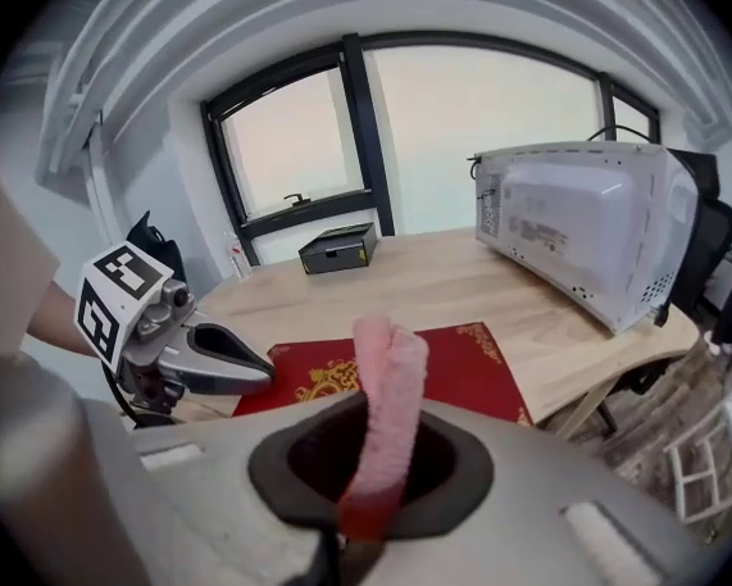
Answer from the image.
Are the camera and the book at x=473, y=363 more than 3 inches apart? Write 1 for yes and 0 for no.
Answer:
1
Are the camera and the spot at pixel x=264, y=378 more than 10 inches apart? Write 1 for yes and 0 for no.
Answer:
0
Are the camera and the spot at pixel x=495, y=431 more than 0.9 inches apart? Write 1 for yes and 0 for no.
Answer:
1
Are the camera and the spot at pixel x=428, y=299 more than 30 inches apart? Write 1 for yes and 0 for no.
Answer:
0
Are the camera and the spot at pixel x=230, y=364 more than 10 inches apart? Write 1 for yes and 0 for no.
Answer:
0
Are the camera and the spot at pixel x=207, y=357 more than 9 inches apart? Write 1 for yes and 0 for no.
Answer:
0
